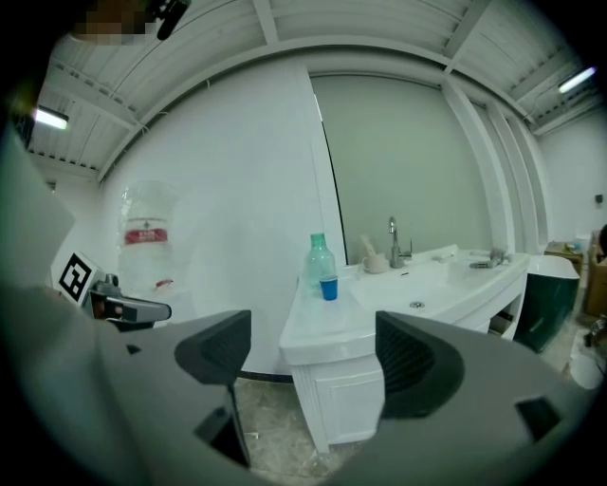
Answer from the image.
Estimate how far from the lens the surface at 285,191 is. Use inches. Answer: That's 30.2 in.
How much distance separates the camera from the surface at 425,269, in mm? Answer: 583 mm or so.
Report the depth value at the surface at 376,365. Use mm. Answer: The depth is 251 mm.
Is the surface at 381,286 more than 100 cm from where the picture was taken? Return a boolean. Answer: False
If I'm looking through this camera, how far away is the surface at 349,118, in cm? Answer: Maybe 88.4 cm.
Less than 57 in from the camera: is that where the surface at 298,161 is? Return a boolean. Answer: True
